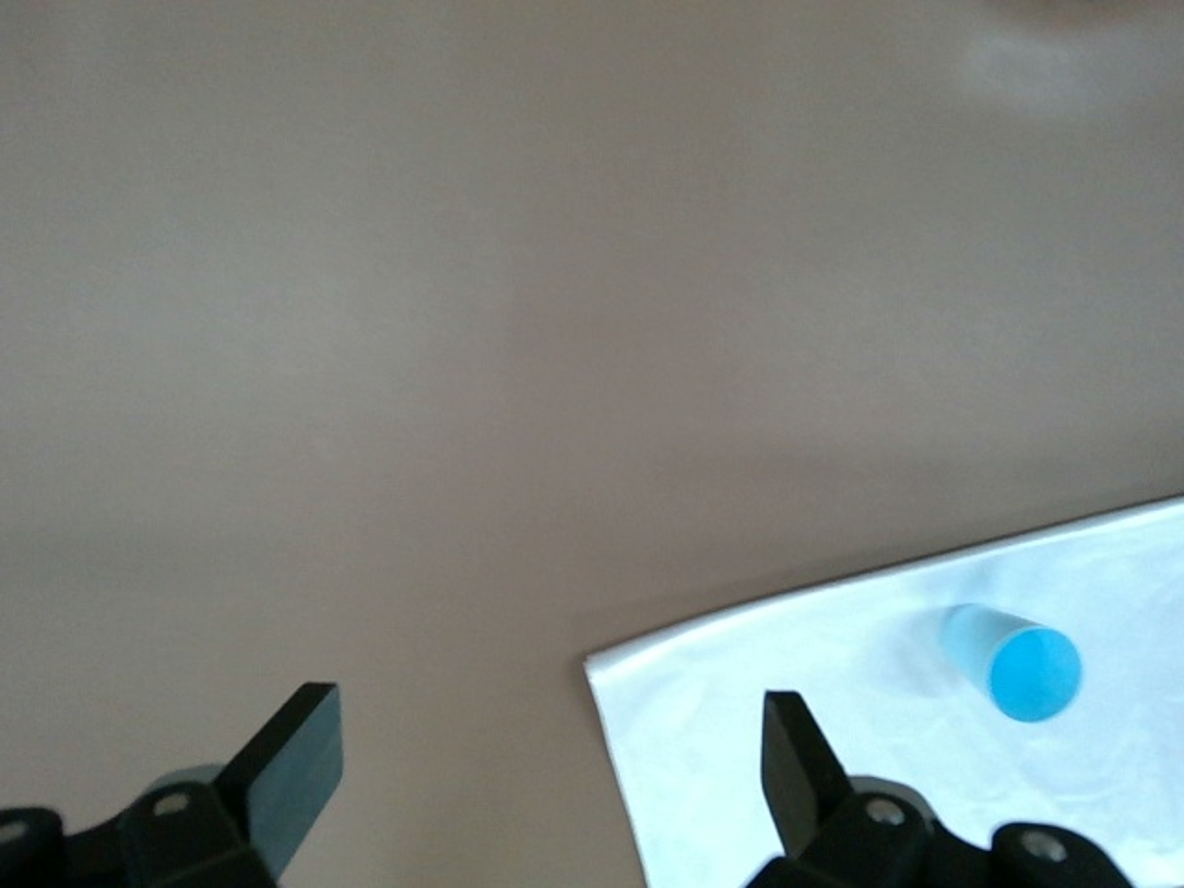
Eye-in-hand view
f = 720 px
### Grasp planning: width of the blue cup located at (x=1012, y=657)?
Close to 0.065 m.

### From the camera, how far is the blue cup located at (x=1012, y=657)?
The blue cup located at (x=1012, y=657) sits about 0.516 m away.

